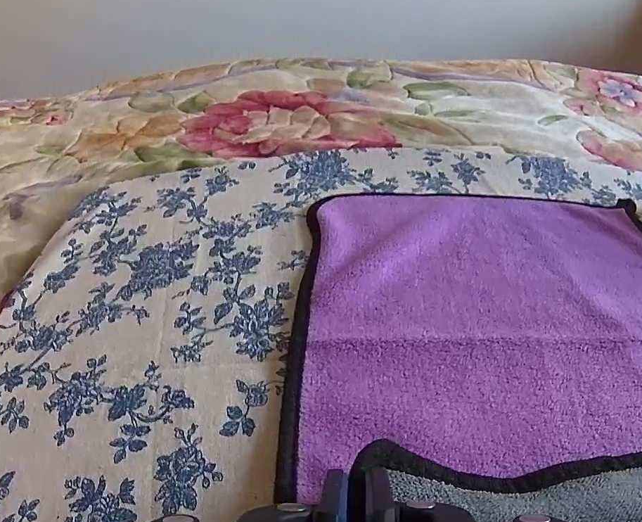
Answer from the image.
**what's the gap in depth from the blue-flowered cloth at pixel (130, 323) to point (15, 122)**
41 centimeters

**farther from camera: point (482, 263) than point (467, 212)?**
no

**Guess how far point (519, 411) is from the lens.**
23 centimeters

**Check whether the distance from the camera to point (77, 199) exceeds 110 centimeters.**
no

